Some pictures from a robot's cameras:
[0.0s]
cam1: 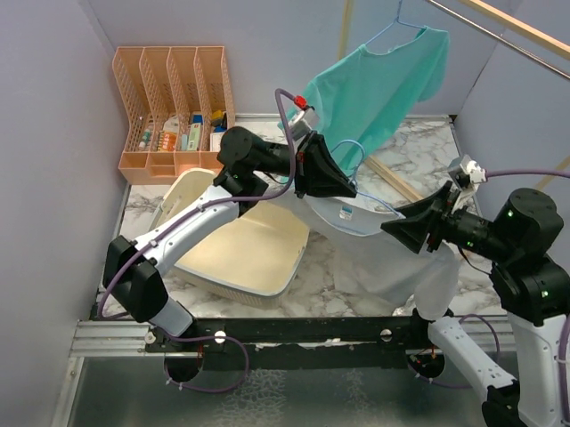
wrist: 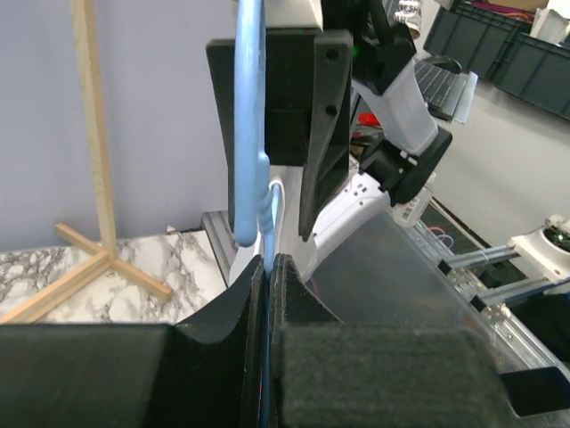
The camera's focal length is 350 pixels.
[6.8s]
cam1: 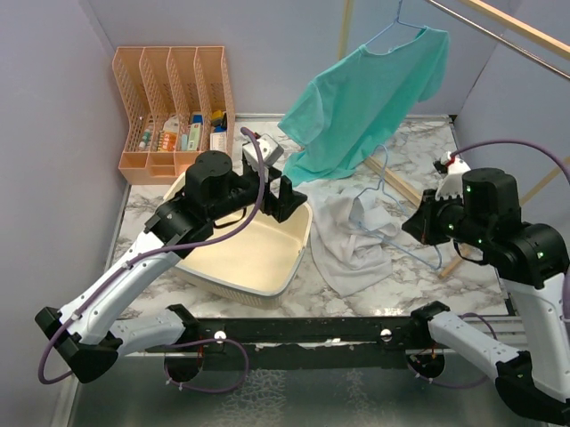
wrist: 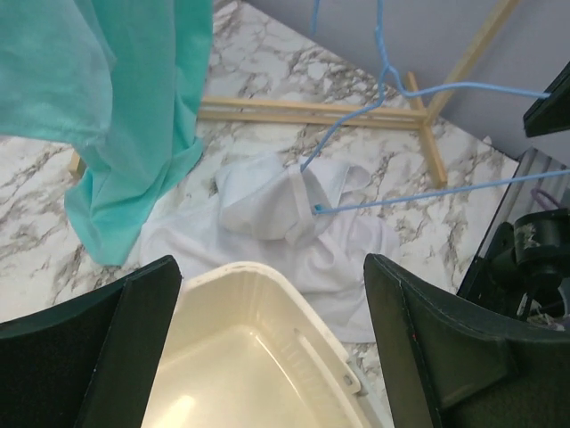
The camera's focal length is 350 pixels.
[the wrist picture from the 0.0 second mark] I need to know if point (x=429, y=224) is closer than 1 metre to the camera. nope
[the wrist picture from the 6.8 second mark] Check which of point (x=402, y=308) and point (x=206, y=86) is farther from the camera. point (x=206, y=86)
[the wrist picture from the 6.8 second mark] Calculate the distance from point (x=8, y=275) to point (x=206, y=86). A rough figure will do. about 0.44 metres
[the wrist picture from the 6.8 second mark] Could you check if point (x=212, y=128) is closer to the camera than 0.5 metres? nope
